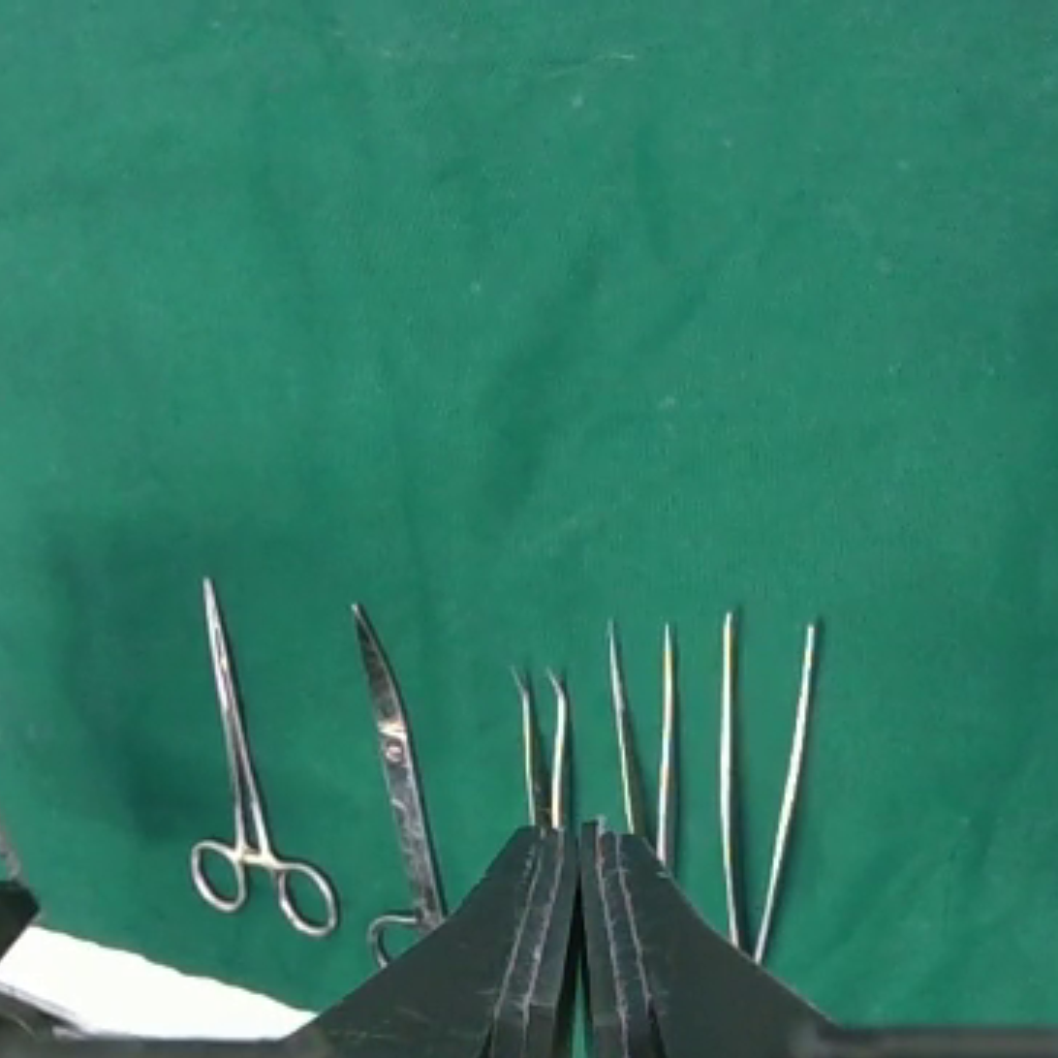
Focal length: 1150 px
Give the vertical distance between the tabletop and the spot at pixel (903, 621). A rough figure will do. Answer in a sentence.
It's 0 mm up.
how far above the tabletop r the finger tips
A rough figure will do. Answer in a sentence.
The drop is 140 mm.
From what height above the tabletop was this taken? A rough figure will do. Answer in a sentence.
The camera is at 254 mm.
